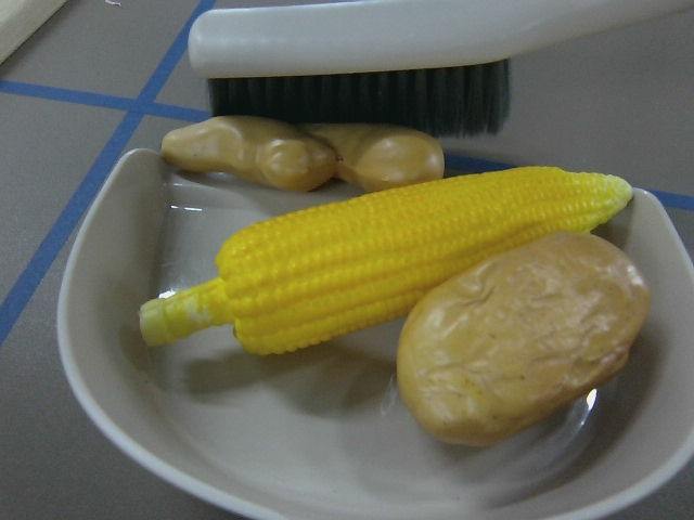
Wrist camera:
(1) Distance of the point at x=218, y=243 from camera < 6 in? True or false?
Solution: False
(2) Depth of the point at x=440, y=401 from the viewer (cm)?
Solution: In this image, the depth of the point at x=440, y=401 is roughly 15.3 cm.
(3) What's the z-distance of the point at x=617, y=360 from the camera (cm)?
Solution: From the lens, the point at x=617, y=360 is about 15.7 cm away.
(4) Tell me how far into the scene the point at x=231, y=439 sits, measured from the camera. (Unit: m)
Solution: The point at x=231, y=439 is at a depth of 0.186 m.
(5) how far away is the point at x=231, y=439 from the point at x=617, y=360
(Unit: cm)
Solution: In the real scene, the point at x=617, y=360 and the point at x=231, y=439 are separated by 13.5 cm, point to point.
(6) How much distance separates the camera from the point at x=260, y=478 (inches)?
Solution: The estimated depth of the point at x=260, y=478 from the camera is 7.0 in.
